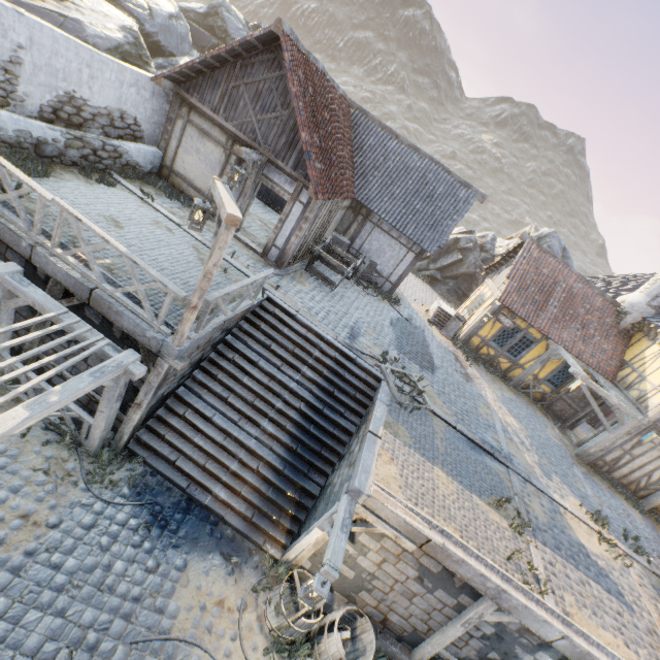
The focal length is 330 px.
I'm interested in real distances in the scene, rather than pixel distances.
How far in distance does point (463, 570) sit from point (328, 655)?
120 inches

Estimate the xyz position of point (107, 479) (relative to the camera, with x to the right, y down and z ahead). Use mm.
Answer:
(-4835, 3242, 7180)

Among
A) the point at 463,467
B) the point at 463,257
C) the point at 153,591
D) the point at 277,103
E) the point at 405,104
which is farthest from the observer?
the point at 405,104

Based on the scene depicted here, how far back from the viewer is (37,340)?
721cm

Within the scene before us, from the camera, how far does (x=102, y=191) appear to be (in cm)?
944

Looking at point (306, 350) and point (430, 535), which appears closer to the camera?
point (430, 535)

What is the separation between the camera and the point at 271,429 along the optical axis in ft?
28.6

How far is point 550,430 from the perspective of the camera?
14828 millimetres

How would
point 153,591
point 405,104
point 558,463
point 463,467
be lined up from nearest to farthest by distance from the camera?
point 153,591 < point 463,467 < point 558,463 < point 405,104

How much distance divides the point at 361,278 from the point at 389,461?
10.3 m

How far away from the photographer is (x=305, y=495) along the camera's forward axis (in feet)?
27.7

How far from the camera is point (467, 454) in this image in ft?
31.4

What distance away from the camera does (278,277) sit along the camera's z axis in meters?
11.4

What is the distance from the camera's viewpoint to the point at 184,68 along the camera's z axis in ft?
31.1

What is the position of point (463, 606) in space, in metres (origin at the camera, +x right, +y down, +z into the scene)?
(2.83, 5.87, 7.00)

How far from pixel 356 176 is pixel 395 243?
3.48m

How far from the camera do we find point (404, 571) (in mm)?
7055

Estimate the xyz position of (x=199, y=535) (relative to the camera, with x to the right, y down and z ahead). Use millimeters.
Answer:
(-2894, 4564, 7320)

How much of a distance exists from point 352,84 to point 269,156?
80499mm

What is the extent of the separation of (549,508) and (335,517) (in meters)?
7.30

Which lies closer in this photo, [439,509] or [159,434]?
[439,509]

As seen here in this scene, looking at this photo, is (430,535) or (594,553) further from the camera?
(594,553)

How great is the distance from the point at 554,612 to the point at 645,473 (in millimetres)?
10922
